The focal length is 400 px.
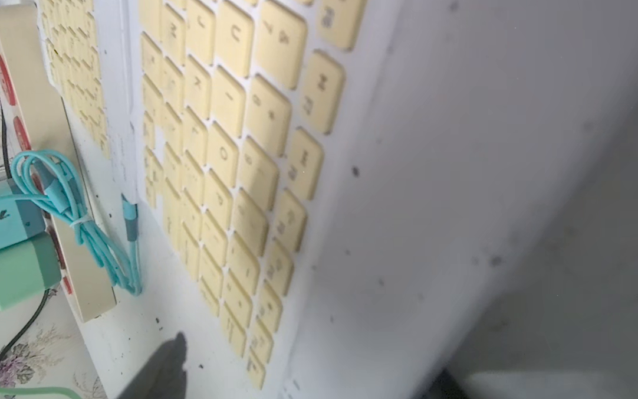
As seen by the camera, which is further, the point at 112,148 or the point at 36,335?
the point at 36,335

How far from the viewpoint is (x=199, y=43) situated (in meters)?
0.104

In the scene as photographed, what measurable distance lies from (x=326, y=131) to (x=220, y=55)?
0.136 feet

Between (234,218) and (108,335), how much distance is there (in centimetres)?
37.3

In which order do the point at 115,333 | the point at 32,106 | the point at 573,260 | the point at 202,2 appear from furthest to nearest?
the point at 115,333 > the point at 32,106 > the point at 202,2 > the point at 573,260

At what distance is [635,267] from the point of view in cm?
6.9

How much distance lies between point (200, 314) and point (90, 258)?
0.176 meters

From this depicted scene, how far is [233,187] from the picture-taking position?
0.117 metres

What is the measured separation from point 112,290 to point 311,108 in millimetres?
328

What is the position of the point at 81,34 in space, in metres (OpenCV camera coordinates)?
(-0.120, -0.077, 0.181)

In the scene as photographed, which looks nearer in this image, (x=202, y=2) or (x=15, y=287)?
(x=202, y=2)

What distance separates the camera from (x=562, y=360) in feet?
0.275

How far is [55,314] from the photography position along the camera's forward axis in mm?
717

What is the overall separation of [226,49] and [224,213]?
0.159 feet

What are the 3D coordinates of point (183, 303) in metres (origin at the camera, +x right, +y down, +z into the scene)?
(-0.073, 0.050, 0.217)

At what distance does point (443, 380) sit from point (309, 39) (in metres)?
0.068

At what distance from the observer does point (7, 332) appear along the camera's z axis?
67.2cm

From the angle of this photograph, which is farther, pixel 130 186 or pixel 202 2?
pixel 130 186

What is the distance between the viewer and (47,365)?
679 mm

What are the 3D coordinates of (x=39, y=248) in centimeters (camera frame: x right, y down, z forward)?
(-23.1, 3.7, 31.5)

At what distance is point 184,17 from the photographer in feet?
0.343

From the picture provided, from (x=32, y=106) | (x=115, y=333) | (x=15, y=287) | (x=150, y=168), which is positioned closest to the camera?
(x=150, y=168)

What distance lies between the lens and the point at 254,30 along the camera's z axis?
82mm
